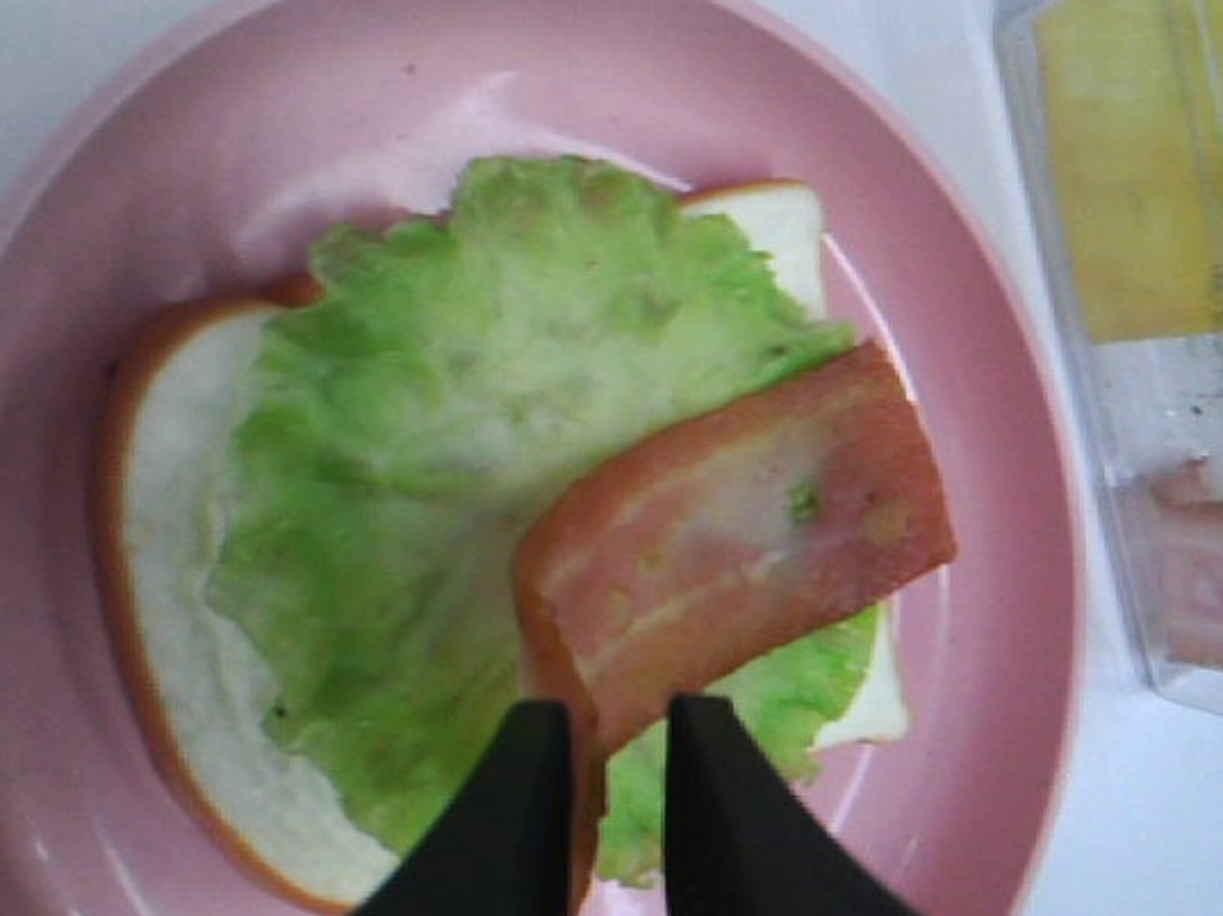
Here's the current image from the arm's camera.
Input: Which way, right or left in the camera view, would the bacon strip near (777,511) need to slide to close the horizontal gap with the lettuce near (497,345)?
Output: left
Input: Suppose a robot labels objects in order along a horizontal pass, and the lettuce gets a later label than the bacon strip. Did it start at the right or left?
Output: right
